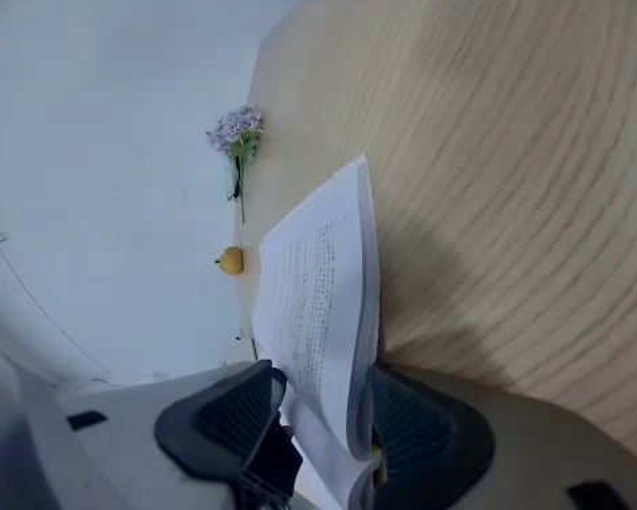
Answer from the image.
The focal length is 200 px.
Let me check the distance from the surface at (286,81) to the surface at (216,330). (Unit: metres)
1.601 m
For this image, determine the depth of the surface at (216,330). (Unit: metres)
1.399 m
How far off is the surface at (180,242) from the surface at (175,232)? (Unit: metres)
0.057 m
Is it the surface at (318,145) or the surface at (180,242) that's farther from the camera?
the surface at (180,242)
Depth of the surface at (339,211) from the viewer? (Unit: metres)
0.128 m
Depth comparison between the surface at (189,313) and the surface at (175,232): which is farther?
the surface at (189,313)
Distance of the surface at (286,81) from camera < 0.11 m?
no
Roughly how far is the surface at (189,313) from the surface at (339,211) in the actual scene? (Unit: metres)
1.411 m
